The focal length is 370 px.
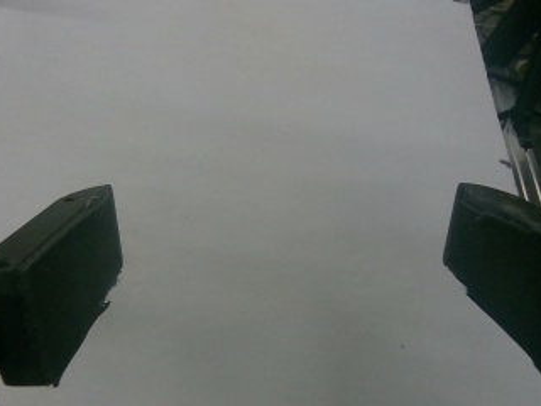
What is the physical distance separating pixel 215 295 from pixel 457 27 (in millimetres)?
212

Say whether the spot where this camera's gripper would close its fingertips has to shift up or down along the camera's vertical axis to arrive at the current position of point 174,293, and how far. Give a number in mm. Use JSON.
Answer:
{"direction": "down", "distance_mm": 25}

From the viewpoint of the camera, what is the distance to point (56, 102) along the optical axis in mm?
162

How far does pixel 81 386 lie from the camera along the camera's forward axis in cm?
11.0

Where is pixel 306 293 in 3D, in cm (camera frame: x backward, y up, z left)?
(-13.3, -3.2, -1.3)

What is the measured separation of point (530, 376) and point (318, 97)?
0.139 meters

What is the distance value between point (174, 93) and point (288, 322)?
0.115m

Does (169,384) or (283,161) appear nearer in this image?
(169,384)

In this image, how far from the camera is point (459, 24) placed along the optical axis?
0.738 ft

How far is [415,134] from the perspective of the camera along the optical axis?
0.177 m

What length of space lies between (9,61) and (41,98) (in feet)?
0.102

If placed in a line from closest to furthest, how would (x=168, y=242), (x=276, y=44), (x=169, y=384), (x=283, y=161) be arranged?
(x=169, y=384)
(x=168, y=242)
(x=283, y=161)
(x=276, y=44)

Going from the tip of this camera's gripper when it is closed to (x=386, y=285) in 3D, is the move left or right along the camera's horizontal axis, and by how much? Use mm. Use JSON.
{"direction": "right", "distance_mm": 38}

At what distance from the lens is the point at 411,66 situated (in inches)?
7.91

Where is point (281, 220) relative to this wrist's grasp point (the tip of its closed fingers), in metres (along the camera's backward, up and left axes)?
(-0.033, -0.001, 0.000)

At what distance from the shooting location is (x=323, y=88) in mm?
185

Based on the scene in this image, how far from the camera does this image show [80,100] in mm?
164

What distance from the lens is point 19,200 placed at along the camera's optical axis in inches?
5.39

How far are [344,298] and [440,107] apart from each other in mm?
115

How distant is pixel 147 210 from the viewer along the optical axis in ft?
0.463

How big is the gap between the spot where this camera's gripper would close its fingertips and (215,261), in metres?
0.036

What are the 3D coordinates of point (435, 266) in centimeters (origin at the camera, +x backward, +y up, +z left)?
(-14.4, -2.4, -6.3)

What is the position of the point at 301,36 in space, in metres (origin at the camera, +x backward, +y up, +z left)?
(-0.203, 0.092, -0.017)

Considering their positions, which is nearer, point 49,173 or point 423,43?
point 49,173

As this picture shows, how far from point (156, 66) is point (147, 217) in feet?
0.273

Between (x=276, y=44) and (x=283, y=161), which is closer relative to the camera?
(x=283, y=161)

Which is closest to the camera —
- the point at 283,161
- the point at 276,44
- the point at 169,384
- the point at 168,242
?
the point at 169,384
